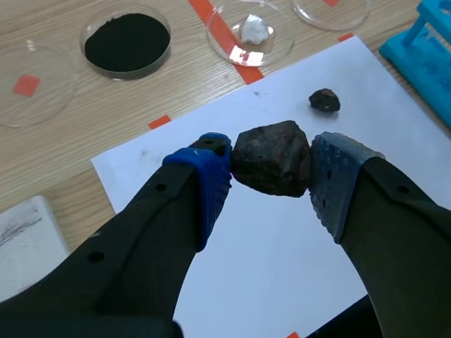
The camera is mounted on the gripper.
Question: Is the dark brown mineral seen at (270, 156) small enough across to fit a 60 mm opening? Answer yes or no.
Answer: yes

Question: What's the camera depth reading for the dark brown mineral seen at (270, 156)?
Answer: 133 mm

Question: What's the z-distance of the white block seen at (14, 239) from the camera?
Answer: 264 mm

